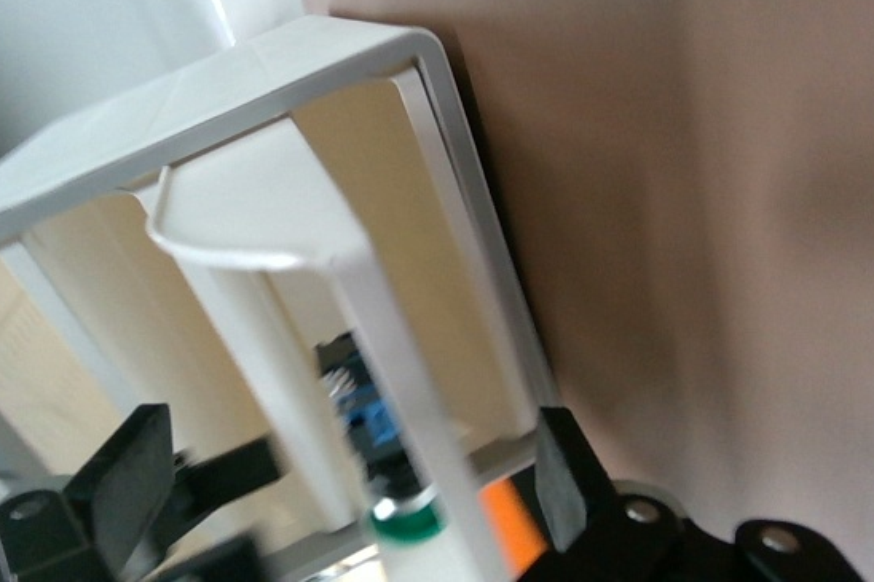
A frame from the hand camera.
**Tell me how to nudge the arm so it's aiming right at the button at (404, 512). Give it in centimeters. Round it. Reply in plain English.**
1 cm to the right and 6 cm down, roughly.

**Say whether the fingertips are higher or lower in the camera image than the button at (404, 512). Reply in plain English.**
In the camera image, the fingertips appear higher than the button at (404, 512).

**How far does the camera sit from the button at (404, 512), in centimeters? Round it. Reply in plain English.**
Depth: 24 cm.

